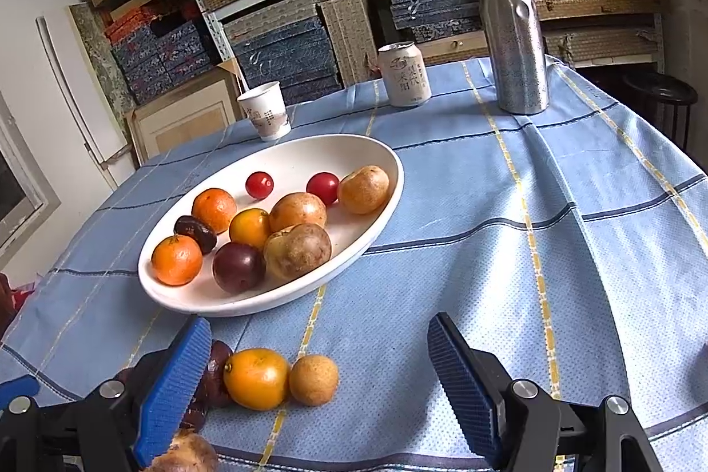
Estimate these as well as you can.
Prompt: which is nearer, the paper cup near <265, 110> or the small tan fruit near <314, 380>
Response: small tan fruit

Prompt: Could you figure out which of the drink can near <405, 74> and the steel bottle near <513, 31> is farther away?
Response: drink can

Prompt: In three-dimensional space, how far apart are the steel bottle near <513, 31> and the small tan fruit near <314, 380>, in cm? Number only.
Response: 39.4

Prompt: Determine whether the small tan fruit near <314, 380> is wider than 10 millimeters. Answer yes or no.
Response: Yes

